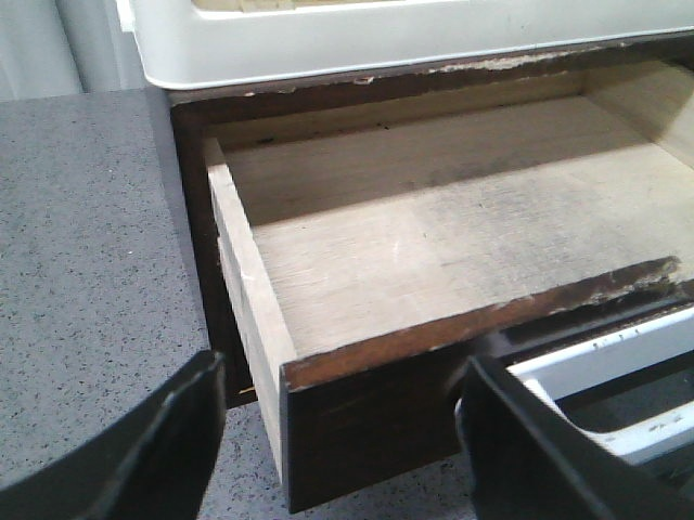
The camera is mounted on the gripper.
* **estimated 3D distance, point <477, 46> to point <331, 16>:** 0.078 metres
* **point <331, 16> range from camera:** 0.223 metres
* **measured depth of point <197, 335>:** 0.388 metres
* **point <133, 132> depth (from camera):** 0.607 metres
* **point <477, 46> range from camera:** 0.259 metres
